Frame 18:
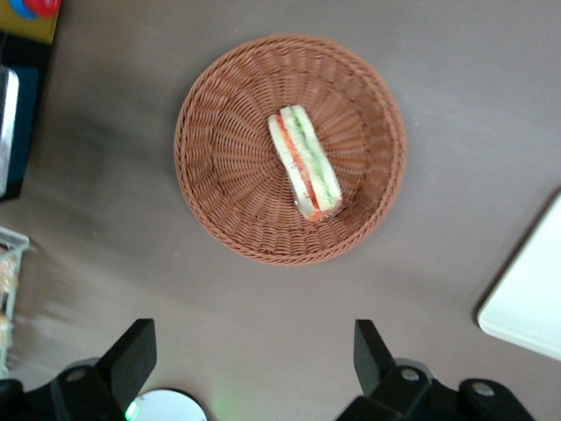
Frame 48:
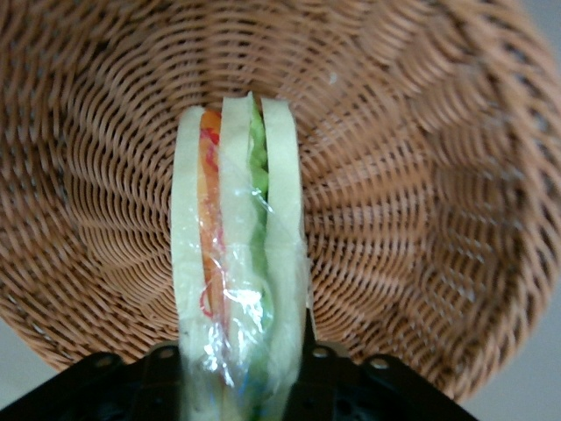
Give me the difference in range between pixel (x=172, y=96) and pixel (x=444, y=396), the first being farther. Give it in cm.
About 7.8 centimeters
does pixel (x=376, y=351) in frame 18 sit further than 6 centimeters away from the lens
Yep
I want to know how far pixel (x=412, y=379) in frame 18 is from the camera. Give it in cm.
About 10.1 centimeters
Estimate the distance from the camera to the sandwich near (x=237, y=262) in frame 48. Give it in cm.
About 11.9 centimeters
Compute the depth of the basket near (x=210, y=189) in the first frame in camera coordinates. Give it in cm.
About 48.3 centimeters
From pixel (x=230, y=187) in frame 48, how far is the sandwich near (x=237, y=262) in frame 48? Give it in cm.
About 2.8 centimeters
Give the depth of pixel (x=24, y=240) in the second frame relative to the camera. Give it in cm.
About 20.2 centimeters
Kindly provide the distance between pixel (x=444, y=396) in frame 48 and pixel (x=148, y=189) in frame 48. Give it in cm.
About 17.1 centimeters
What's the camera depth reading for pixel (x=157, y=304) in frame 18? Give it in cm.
About 58.5 centimeters
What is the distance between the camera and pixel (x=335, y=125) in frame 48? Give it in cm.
About 16.5 centimeters
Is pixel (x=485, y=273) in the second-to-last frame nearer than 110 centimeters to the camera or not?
Yep
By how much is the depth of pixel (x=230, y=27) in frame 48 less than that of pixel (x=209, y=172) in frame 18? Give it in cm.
32.8 centimeters
